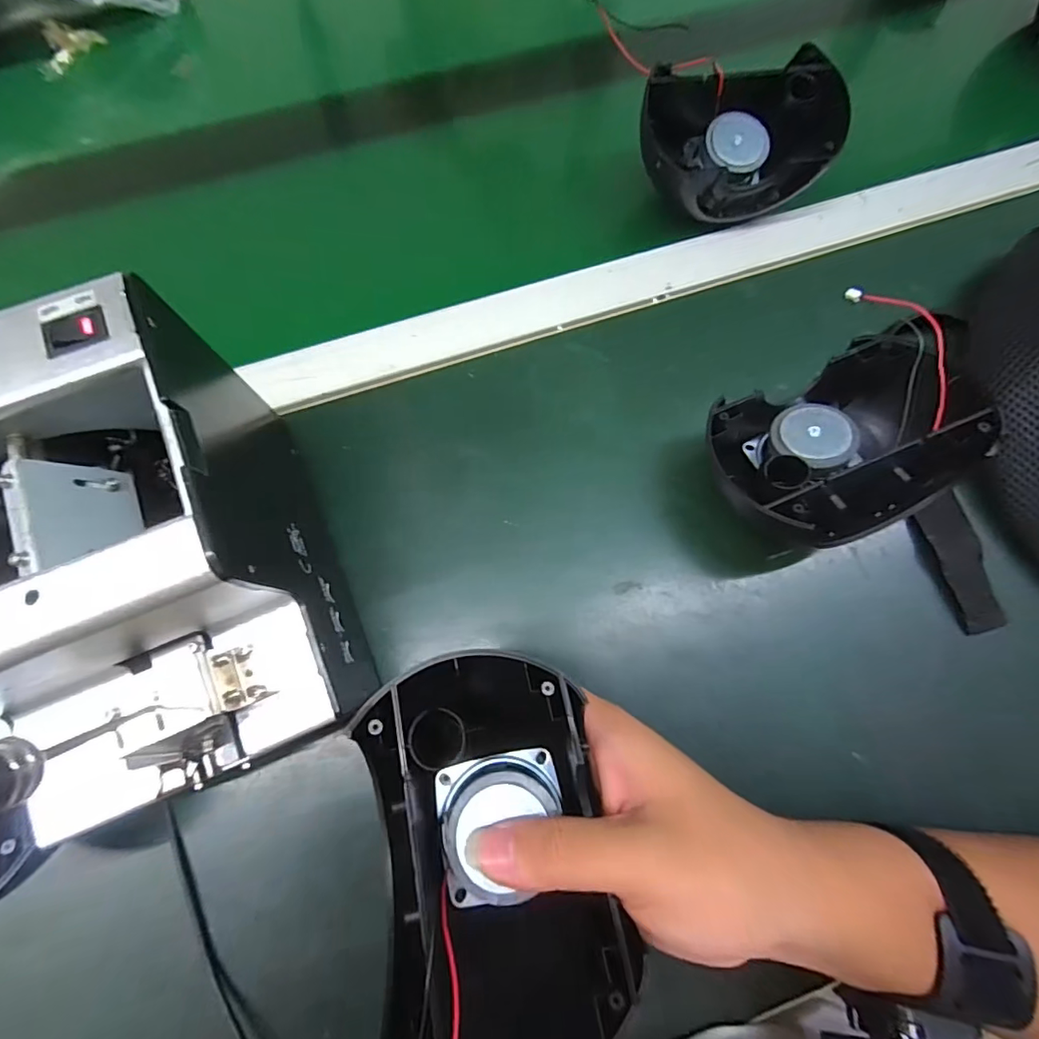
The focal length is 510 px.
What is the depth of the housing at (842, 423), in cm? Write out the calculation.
Opposite edges: (726, 497), (975, 384)
Real span ≈ 15.5 cm
Span in pixels = √((975 − 726)² + (497 − 384)²) = 273 px
Depth = focal length × real span / span in pixels = 510 × 15.5 / 273 = 29.0 cm
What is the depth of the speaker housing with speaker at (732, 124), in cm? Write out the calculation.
Opposite edges: (639, 132), (848, 132)
Real span ≈ 14.5 cm
Span in pixels = 848 − 639 = 209 px
Depth = focal length × real span / span in pixels = 510 × 14.5 / 209 = 35.4 cm
